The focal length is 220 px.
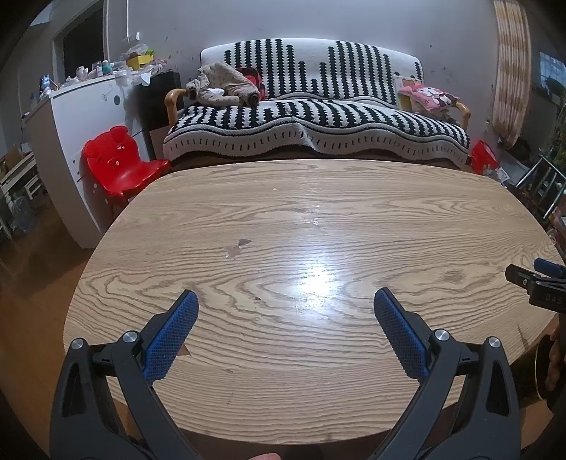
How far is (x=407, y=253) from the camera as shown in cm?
28.0

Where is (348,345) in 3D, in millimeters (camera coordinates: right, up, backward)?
(66, -118, -192)

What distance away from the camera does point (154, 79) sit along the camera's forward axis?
3.129ft

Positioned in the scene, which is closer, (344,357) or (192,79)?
(344,357)

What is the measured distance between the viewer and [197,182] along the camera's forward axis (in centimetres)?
45.5

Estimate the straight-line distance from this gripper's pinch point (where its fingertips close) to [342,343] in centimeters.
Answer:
12.0

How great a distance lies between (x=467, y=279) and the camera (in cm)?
23.2

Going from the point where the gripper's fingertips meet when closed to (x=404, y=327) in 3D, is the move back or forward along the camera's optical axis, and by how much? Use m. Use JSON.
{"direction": "back", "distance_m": 0.056}

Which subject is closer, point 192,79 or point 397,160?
point 397,160

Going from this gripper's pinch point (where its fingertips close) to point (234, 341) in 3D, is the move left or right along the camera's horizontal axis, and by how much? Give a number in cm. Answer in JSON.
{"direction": "left", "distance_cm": 5.1}

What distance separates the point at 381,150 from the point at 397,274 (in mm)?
824

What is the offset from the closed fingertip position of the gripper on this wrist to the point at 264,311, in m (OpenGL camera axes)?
(-0.021, -0.055, -0.097)

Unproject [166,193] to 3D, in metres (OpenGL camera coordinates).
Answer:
(-0.263, 0.081, -0.432)

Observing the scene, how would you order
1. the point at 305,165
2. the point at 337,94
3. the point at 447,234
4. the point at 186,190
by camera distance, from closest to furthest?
the point at 447,234 < the point at 186,190 < the point at 305,165 < the point at 337,94

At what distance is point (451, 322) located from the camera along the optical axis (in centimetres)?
18.9

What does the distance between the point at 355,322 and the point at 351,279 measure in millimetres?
59

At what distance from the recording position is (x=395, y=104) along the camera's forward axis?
1.165 metres

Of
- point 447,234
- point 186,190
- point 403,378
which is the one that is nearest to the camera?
point 403,378

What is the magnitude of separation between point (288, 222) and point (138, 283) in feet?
0.806

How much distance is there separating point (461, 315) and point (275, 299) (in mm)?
243

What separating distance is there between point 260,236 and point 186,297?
0.719 ft

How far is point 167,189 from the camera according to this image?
0.445 meters

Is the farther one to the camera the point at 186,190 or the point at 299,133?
the point at 299,133

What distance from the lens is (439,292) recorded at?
22.4 centimetres

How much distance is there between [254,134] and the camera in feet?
2.813

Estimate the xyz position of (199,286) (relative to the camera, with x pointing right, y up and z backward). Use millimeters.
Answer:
(-106, -72, -252)

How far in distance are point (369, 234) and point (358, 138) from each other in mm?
715
